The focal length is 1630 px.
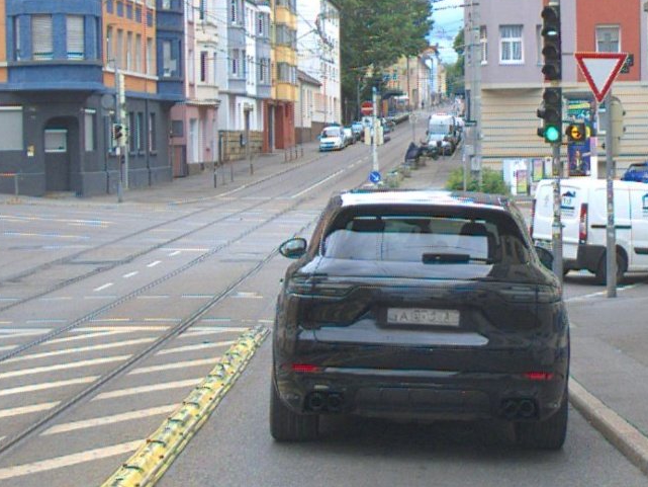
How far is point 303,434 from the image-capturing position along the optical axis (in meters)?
10.6

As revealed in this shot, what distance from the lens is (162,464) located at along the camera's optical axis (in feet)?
32.0

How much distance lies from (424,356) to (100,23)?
196 feet

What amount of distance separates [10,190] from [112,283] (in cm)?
3971

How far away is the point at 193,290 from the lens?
2714 cm

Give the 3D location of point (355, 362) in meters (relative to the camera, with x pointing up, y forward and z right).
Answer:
(-0.69, 9.98, 0.19)

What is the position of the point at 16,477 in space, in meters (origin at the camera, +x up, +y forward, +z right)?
(-1.27, 9.50, -1.75)

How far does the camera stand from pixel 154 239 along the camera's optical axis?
43.6 metres

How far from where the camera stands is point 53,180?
6832 cm

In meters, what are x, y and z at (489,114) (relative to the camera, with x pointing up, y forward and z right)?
(5.90, 78.42, 8.02)

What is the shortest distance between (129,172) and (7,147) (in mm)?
10166

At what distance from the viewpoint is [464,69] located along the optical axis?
78925 mm

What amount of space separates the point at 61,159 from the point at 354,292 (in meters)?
59.4

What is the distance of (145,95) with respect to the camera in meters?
79.5

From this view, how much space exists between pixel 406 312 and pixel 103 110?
2306 inches

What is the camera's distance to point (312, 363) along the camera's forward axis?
10030 millimetres

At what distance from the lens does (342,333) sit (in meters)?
10.0
